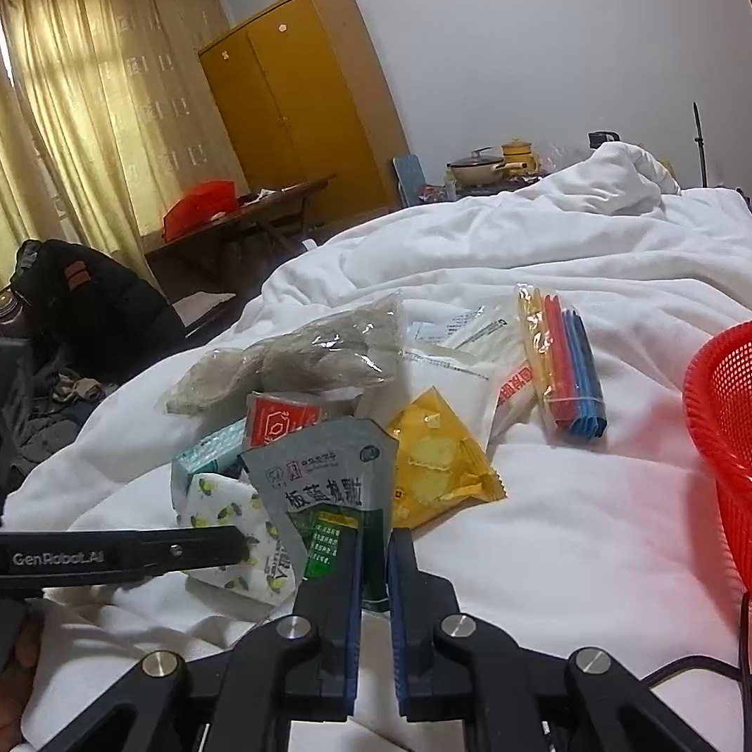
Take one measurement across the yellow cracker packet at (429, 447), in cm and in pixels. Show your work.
Actual size ≈ 5.7 cm
Edge pixels: (414, 401), (449, 508)
Apparent size = √((449 − 414)² + (508 − 401)²) = 113 px
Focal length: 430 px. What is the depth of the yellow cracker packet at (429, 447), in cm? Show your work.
Depth = focal length × actual size ÷ apparent size = 430 × 5.7 ÷ 113 = 21.7 cm
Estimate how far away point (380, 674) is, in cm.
14.5
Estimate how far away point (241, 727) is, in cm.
5.3
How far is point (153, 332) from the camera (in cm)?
120.7
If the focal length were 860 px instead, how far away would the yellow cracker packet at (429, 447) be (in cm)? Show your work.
Depth = focal length × actual size ÷ apparent size = 860 × 5.7 ÷ 113 = 43.4 cm
